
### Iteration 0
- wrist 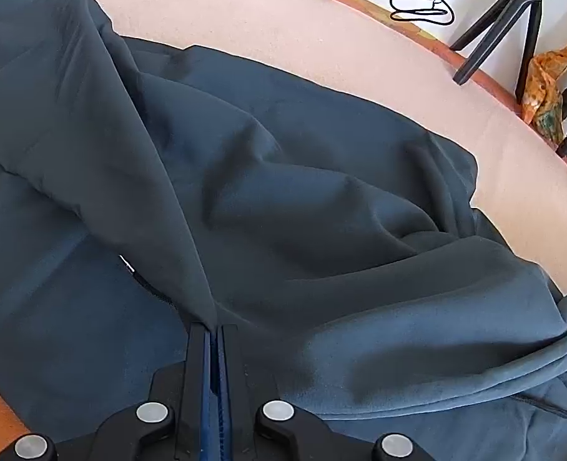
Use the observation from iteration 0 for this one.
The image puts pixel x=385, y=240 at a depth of 20.6cm.

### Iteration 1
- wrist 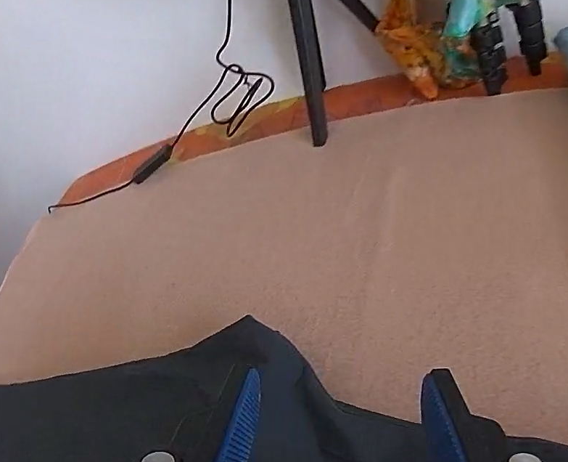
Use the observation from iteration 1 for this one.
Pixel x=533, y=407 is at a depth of 17.7cm.

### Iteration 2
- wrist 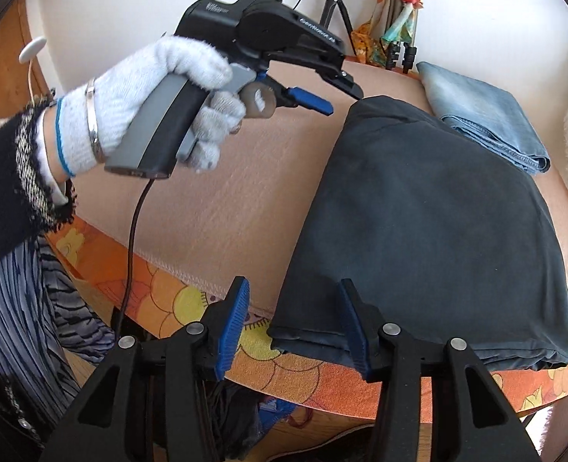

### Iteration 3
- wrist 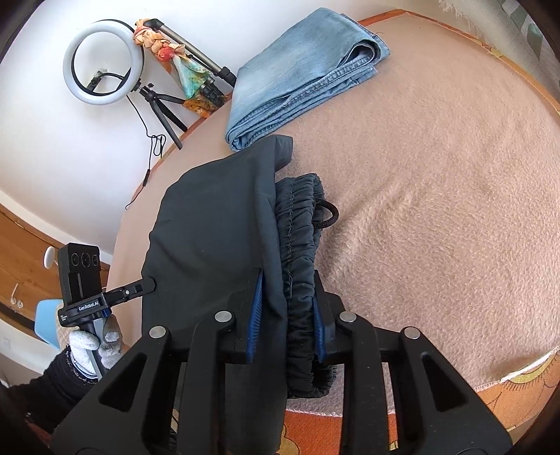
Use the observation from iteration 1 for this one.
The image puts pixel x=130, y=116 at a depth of 59.2cm.
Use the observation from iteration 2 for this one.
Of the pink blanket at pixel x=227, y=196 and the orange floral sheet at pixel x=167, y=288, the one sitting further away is the pink blanket.
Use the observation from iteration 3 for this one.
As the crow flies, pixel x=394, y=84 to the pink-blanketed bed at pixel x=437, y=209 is 15.6cm.
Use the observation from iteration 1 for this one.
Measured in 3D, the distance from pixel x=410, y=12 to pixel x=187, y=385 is 35.0cm.
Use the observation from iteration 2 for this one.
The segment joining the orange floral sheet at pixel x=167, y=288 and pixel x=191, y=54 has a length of 16.8cm.
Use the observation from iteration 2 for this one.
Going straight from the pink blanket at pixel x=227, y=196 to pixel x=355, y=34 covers 47.7cm.
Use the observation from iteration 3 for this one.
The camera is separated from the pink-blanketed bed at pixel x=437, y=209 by 11.5cm.
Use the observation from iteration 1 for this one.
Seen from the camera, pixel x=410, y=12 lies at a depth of 35.6cm.
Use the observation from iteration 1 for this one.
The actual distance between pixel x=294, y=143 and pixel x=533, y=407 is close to 32.4cm.
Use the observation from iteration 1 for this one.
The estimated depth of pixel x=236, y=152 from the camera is 47.8cm.
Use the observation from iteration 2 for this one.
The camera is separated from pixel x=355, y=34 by 37.2cm.
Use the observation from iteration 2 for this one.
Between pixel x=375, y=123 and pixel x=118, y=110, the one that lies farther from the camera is pixel x=375, y=123.
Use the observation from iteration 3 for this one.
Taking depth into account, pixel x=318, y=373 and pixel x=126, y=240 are 70.8cm apart.
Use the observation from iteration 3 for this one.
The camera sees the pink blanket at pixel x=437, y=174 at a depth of 12.2cm.
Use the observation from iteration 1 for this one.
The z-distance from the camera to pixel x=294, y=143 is 43.3cm.
